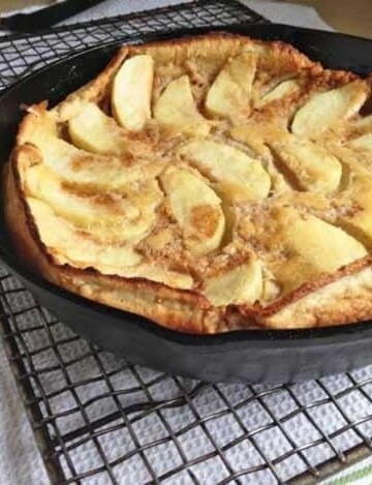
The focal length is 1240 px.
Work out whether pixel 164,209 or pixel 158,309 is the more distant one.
pixel 164,209

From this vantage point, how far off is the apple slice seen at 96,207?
23.7 inches

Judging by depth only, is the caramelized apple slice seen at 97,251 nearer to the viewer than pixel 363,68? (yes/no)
yes

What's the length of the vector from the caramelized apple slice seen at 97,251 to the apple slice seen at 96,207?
1.3 inches

